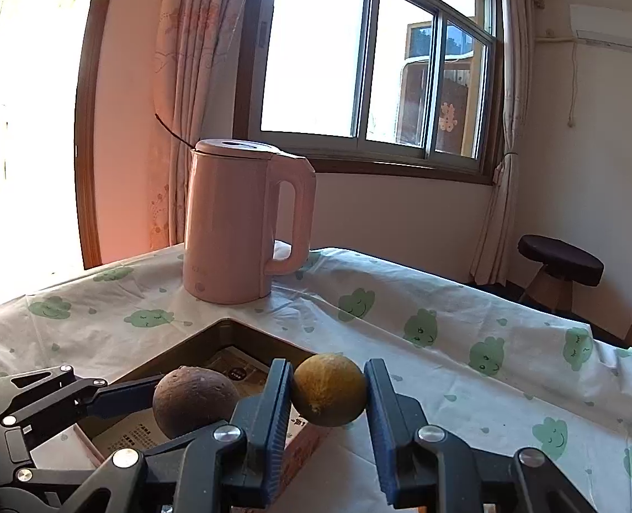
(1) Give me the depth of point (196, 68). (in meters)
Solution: Roughly 0.87 meters.
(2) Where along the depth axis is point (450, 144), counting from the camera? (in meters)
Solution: Roughly 1.98 meters.
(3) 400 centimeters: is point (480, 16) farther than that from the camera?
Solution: No.
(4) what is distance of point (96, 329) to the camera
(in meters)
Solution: Roughly 0.36 meters.
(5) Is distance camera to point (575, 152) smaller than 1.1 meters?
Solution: No.
